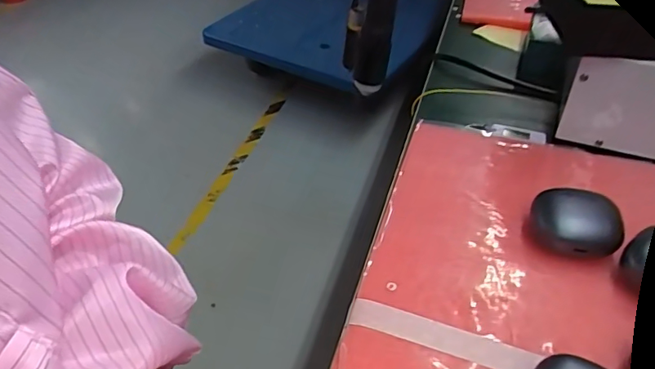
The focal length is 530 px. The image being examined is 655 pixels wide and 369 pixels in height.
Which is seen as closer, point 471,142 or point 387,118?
point 471,142

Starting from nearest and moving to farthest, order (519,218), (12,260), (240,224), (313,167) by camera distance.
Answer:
(12,260) → (519,218) → (240,224) → (313,167)

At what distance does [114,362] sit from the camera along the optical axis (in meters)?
0.217

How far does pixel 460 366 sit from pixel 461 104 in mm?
277

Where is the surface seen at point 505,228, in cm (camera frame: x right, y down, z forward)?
(12.7, 3.2, 37.7)

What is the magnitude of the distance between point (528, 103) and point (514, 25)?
0.171 meters

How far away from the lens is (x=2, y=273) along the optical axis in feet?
0.455

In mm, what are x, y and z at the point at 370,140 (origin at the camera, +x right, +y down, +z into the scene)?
(134, -139, 1655)

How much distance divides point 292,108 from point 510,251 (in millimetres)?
1623

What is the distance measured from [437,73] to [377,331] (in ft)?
1.121

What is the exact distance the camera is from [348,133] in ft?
5.839

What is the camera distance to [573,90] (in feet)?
1.424

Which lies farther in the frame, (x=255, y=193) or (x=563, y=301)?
(x=255, y=193)

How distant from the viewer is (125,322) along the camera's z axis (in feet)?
0.738

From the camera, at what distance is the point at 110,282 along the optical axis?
22.9cm

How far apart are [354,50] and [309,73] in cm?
126.0

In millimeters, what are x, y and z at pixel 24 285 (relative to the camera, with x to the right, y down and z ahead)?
(-81, 27, 141)

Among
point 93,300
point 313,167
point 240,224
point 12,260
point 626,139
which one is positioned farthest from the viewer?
point 313,167

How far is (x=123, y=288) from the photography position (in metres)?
0.231

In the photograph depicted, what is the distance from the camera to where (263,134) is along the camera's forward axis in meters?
1.833

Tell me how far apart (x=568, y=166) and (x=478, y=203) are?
0.090 meters

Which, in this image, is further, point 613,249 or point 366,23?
point 366,23

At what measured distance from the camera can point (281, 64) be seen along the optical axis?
73.13 inches
